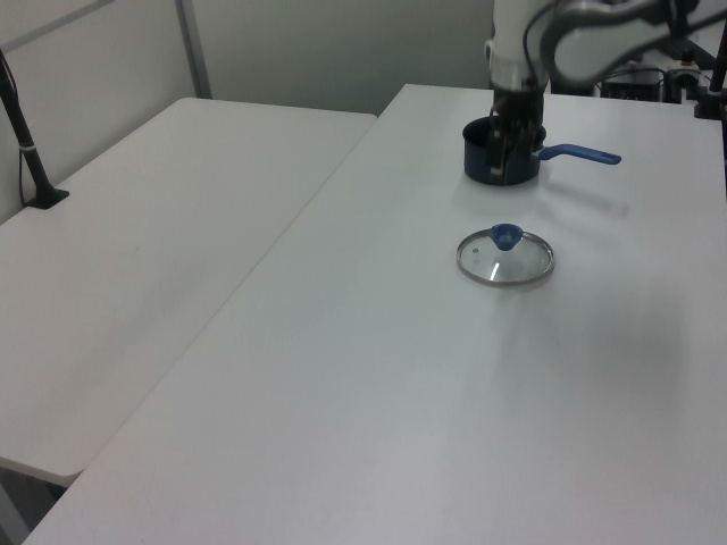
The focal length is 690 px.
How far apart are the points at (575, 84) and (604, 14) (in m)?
0.09
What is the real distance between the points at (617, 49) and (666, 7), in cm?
6.8
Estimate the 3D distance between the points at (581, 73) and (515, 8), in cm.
13.8
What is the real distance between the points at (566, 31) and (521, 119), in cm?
20.8
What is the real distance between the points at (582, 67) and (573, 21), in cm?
5.7
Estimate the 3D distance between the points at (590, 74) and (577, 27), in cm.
6.0
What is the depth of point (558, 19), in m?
0.87
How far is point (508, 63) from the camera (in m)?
0.99
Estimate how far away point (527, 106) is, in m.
1.03
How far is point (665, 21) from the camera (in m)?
0.82
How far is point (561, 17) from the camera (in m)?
0.87
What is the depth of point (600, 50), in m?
0.85
